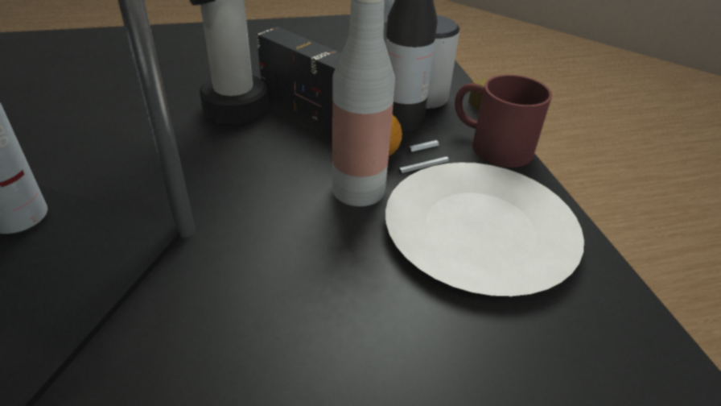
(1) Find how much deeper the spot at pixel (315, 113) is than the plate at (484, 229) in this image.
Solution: 5.9 inches.
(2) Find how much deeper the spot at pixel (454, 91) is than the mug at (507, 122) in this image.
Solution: 7.1 inches.
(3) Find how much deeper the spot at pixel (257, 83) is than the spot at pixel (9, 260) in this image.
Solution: 8.7 inches.
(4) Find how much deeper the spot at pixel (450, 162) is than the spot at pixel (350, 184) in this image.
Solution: 3.4 inches.
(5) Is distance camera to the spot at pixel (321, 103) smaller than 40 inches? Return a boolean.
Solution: True
